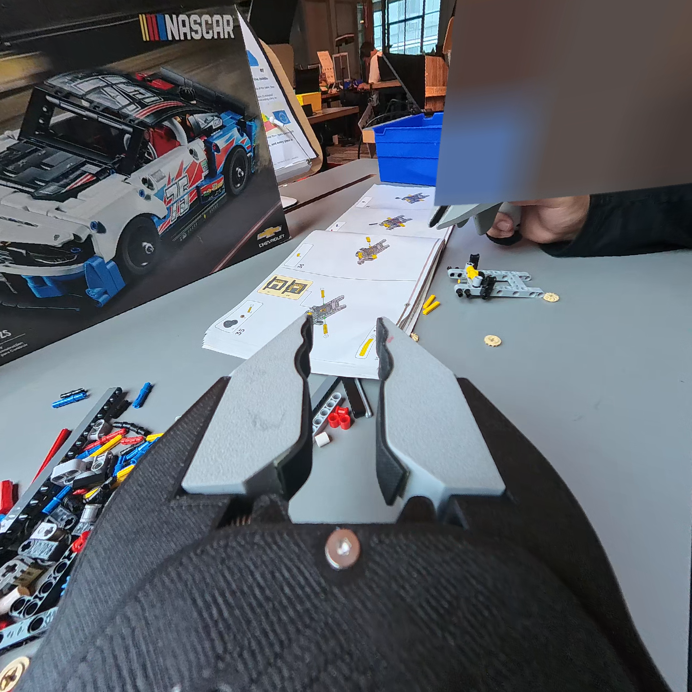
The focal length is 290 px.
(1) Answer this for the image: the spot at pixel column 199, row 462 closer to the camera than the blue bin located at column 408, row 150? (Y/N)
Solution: Y
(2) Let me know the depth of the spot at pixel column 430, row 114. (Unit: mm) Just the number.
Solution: 744
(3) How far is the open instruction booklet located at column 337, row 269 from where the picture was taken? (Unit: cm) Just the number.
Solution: 36.8
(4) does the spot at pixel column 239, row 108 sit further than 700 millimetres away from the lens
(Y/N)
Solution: N
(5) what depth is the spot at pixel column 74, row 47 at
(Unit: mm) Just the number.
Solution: 245
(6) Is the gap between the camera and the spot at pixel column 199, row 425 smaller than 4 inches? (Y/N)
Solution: Y
